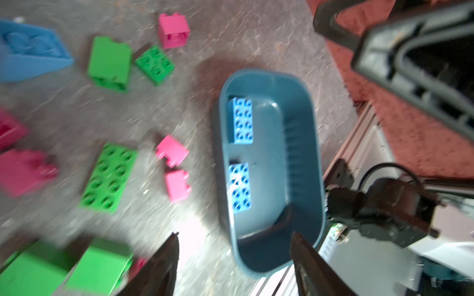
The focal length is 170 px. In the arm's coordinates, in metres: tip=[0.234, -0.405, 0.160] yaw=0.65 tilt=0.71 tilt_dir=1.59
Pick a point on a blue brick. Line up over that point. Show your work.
Blue brick: at (239, 177)
Going straight down, the gripper lands at: (183, 196)
Error right in the picture ≈ 0.075 m
Error up in the picture ≈ 0.022 m
Picture right, in the arm's axes = (cos(yaw), sin(yaw)) = (cos(0.65), sin(0.65)) = (0.796, 0.605)
Picture up, in the arm's axes = (-sin(yaw), cos(yaw)) = (-0.605, 0.796)
Move = error right × picture right + error up × picture up = 0.075 × (0.796, 0.605) + 0.022 × (-0.605, 0.796) = (0.046, 0.063) m
Target = tip + move = (0.234, -0.405) + (0.046, 0.063) = (0.280, -0.342) m
Length of the move = √(0.046² + 0.063²) = 0.078 m
Lined up to begin with (within 0.02 m)? 0.078 ≥ 0.02, so no
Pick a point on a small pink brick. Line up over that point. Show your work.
Small pink brick: at (170, 149)
Going straight down, the gripper lands at: (183, 196)
Error right in the picture ≈ -0.021 m
Error up in the picture ≈ 0.056 m
Picture right, in the arm's axes = (cos(yaw), sin(yaw)) = (cos(0.65), sin(0.65)) = (0.796, 0.605)
Picture up, in the arm's axes = (-sin(yaw), cos(yaw)) = (-0.605, 0.796)
Move = error right × picture right + error up × picture up = -0.021 × (0.796, 0.605) + 0.056 × (-0.605, 0.796) = (-0.051, 0.032) m
Target = tip + move = (0.234, -0.405) + (-0.051, 0.032) = (0.183, -0.373) m
Length of the move = √((-0.051)² + 0.032²) = 0.060 m
Lined up to begin with (within 0.02 m)? 0.060 ≥ 0.02, so no
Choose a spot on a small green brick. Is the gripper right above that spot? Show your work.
Small green brick: at (114, 165)
Going straight down, the gripper lands at: (183, 196)
Error right in the picture ≈ -0.076 m
Error up in the picture ≈ 0.040 m
Picture right, in the arm's axes = (cos(yaw), sin(yaw)) = (cos(0.65), sin(0.65)) = (0.796, 0.605)
Picture up, in the arm's axes = (-sin(yaw), cos(yaw)) = (-0.605, 0.796)
Move = error right × picture right + error up × picture up = -0.076 × (0.796, 0.605) + 0.040 × (-0.605, 0.796) = (-0.085, -0.014) m
Target = tip + move = (0.234, -0.405) + (-0.085, -0.014) = (0.149, -0.419) m
Length of the move = √((-0.085)² + (-0.014)²) = 0.086 m
Lined up (within 0.02 m)? 0.086 ≥ 0.02, so no
